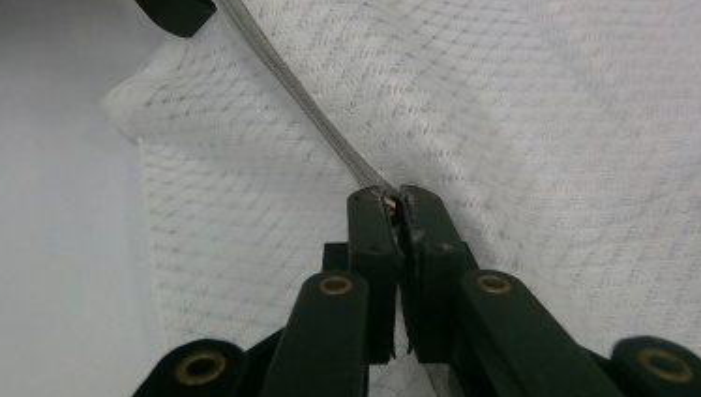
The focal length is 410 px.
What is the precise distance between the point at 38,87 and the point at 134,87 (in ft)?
0.203

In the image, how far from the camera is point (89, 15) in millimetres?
210

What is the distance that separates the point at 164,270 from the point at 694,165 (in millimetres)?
176

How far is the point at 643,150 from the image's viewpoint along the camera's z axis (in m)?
0.124

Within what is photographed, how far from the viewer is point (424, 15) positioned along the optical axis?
15.8cm

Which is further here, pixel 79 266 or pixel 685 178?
pixel 79 266

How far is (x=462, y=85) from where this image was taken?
0.142 m

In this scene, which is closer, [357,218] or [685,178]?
[357,218]

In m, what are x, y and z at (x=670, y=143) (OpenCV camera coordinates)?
(0.100, -0.017, 0.122)

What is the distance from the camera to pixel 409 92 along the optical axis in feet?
0.393

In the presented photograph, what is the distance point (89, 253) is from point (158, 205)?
0.032 metres

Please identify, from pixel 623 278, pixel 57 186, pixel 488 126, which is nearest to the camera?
pixel 623 278

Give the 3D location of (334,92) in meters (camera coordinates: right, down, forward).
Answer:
(-0.004, -0.031, 0.121)

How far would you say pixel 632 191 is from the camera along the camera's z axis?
12.0 cm

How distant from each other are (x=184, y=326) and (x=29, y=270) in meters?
0.074

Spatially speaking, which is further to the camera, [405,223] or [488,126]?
[488,126]

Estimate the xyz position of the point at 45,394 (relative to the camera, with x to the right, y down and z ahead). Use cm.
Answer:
(-10.3, 6.7, 14.0)

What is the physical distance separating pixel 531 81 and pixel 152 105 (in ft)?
0.481

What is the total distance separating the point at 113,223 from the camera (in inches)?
6.32

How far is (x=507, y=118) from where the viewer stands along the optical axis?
0.137 metres

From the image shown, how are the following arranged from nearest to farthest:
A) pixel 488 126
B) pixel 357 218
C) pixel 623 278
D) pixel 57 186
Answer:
pixel 357 218, pixel 623 278, pixel 488 126, pixel 57 186

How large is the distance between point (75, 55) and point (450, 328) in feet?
0.712

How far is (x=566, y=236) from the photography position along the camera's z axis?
11.9 centimetres
